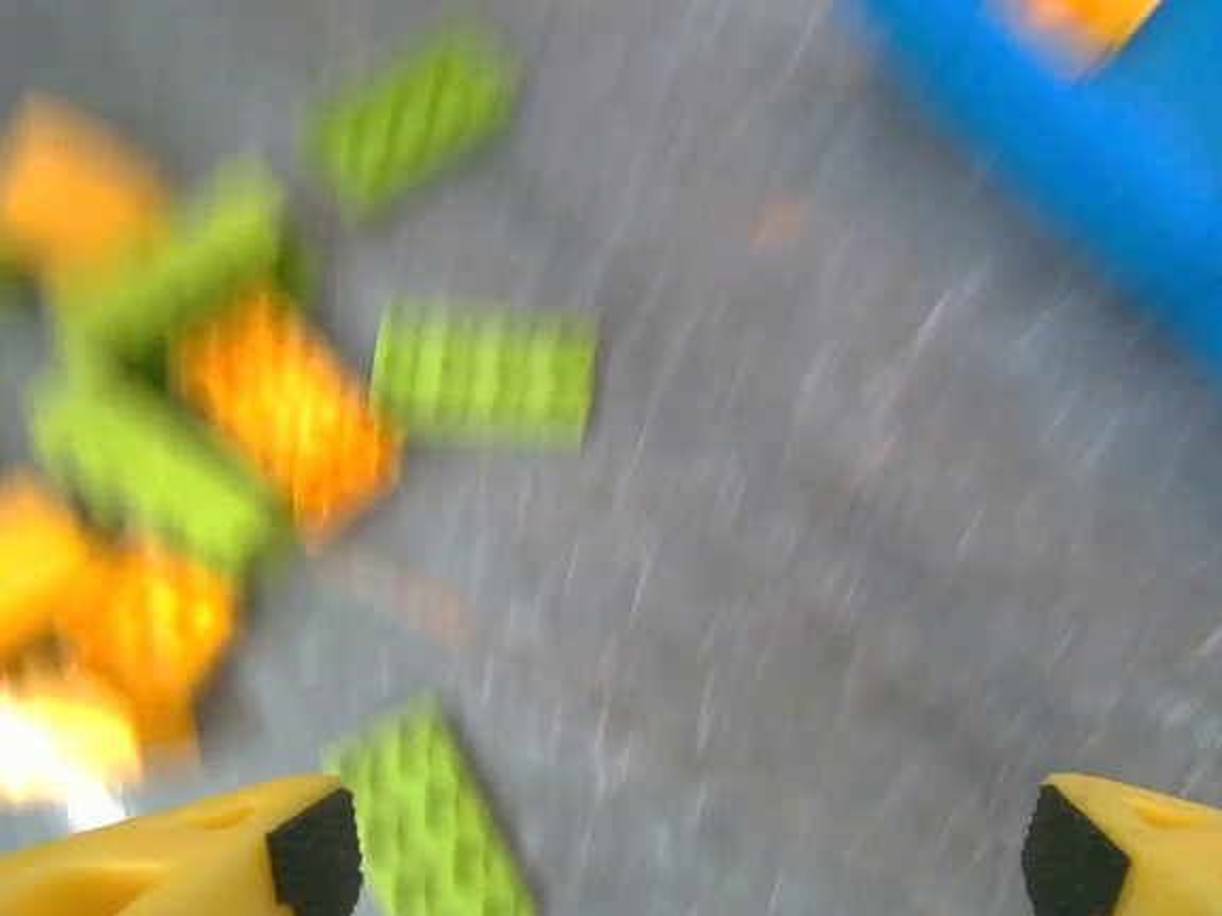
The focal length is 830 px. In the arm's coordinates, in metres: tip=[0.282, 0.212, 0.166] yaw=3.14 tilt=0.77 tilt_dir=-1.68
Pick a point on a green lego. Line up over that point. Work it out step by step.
Green lego: at (440, 872)
Going straight down, the gripper lands at: (637, 785)
Error right in the picture ≈ -0.051 m
Error up in the picture ≈ -0.021 m
Picture right, in the arm's axes = (cos(yaw), sin(yaw)) = (cos(3.14), sin(3.14)) = (-1.000, 0.002)
Picture up, in the arm's axes = (-sin(yaw), cos(yaw)) = (-0.002, -1.000)
Move = error right * picture right + error up * picture up = -0.051 * (-1.000, 0.002) + (-0.021) * (-0.002, -1.000) = (0.051, 0.021) m
New position = tip + move = (0.282, 0.212) + (0.051, 0.021) = (0.333, 0.233) m
Length of the move = sqrt(0.051^2 + 0.021^2) = 0.055 m
Already lined up (within 0.02 m)? 0.055 >= 0.02, so no
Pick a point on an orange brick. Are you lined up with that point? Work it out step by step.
Orange brick: at (81, 196)
Going straight down, the gripper lands at: (637, 785)
Error right in the picture ≈ -0.157 m
Error up in the picture ≈ 0.156 m
Picture right, in the arm's axes = (cos(yaw), sin(yaw)) = (cos(3.14), sin(3.14)) = (-1.000, 0.002)
Picture up, in the arm's axes = (-sin(yaw), cos(yaw)) = (-0.002, -1.000)
Move = error right * picture right + error up * picture up = -0.157 * (-1.000, 0.002) + 0.156 * (-0.002, -1.000) = (0.157, -0.156) m
New position = tip + move = (0.282, 0.212) + (0.157, -0.156) = (0.439, 0.056) m
Length of the move = sqrt(0.157^2 + (-0.156)^2) = 0.221 m
Lined up (within 0.02 m)? 0.221 >= 0.02, so no
